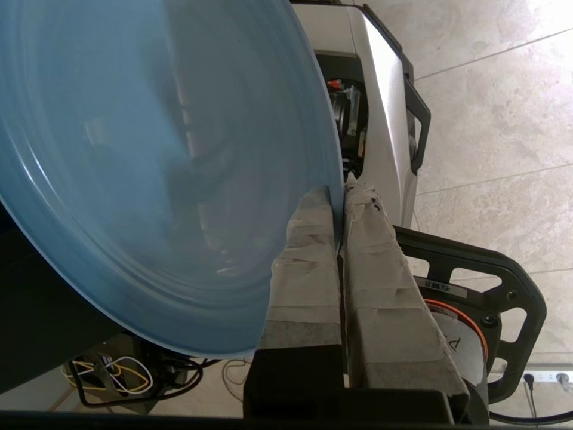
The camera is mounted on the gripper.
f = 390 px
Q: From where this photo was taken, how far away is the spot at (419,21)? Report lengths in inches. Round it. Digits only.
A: 37
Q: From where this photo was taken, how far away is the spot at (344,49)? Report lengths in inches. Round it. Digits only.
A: 32
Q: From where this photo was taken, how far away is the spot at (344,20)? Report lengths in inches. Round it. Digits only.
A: 31
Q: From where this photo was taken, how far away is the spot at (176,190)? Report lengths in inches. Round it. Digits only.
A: 9
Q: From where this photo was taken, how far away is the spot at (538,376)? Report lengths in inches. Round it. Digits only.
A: 50
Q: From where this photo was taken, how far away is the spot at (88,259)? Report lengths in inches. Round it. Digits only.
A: 9
